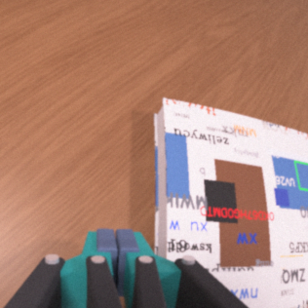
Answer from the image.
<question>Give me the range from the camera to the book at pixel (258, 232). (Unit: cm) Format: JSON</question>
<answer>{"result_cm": 15.6}</answer>
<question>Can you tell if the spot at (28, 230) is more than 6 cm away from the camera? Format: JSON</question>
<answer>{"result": true}</answer>
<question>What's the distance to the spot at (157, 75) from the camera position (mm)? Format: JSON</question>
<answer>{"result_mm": 207}</answer>
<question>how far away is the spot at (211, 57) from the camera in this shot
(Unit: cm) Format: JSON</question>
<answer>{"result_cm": 23.8}</answer>
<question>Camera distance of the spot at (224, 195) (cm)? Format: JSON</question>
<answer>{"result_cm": 15.8}</answer>
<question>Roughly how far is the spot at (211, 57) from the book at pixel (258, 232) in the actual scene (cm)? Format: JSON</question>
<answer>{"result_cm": 15.2}</answer>
